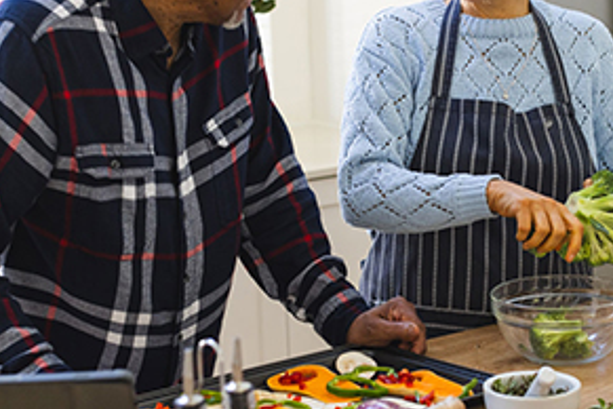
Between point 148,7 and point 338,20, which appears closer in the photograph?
point 148,7

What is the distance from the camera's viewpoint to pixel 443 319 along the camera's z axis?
2.21 m

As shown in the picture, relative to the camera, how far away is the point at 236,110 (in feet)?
6.28

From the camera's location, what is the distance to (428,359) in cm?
184

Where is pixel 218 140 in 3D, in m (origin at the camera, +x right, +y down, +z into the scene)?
(-0.13, -0.10, 1.88)

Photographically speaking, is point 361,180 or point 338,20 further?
point 338,20

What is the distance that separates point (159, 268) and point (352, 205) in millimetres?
423

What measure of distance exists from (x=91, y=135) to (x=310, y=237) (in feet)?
1.47

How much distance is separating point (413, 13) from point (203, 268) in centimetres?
68

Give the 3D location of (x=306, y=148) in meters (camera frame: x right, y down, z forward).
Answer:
(0.00, -0.16, 3.58)

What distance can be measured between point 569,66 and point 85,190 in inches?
37.7

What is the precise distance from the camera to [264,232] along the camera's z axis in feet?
6.72

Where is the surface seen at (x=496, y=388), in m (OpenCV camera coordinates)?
(0.24, 0.23, 1.60)

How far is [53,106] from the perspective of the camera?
172 cm

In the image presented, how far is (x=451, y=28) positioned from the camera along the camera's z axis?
2.24 meters

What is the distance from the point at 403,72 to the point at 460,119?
0.42 feet

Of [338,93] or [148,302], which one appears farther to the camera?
[338,93]

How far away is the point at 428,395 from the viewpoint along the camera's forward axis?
1.66 metres

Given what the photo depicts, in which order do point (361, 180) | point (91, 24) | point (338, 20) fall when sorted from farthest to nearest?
point (338, 20) > point (361, 180) > point (91, 24)

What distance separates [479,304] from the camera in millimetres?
2199

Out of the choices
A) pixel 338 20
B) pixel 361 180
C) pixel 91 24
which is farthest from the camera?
pixel 338 20

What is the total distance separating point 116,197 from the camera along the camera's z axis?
1772 millimetres

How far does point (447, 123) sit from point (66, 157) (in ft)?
2.42
